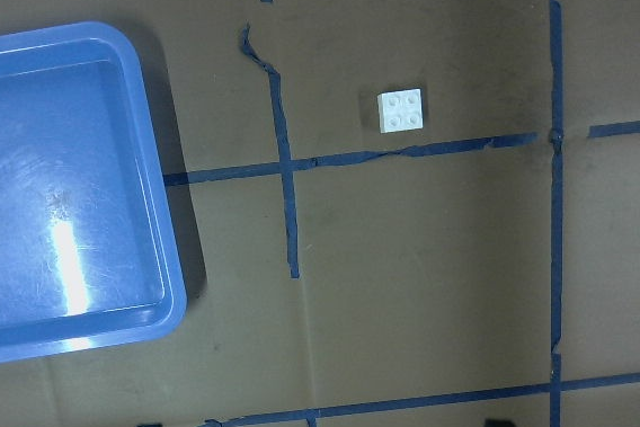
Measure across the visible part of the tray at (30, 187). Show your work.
True size ≈ 26.4 cm
Edges: (6, 36), (55, 354)
Size in pixels = sqrt((55 - 6)^2 + (354 - 36)^2) = 322 px
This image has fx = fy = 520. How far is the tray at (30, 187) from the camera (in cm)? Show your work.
Distance = focal length * true size / size in pixels = 520 * 26.4 / 322 = 42.6 cm
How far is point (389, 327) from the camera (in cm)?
48.9
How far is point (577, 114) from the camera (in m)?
0.449
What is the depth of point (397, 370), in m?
0.499
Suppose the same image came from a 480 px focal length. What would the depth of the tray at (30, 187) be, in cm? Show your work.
Distance = focal length * true size / size in pixels = 480 * 26.4 / 322 = 39.4 cm
